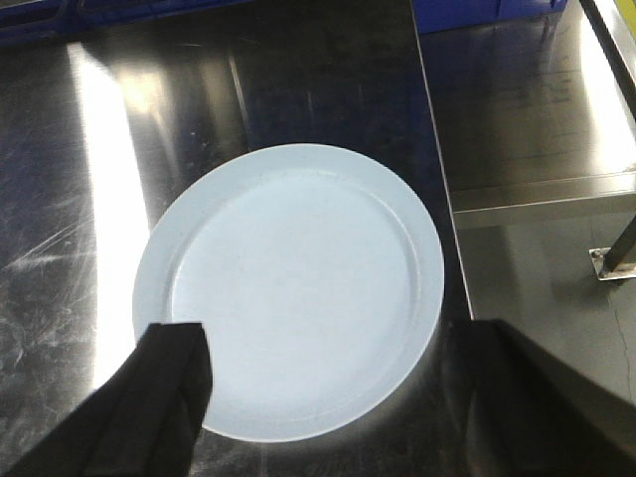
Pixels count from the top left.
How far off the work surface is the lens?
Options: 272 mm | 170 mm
272 mm
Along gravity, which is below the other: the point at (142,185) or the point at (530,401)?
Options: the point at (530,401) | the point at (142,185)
the point at (142,185)
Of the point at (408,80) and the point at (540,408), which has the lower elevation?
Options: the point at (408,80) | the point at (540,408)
the point at (408,80)
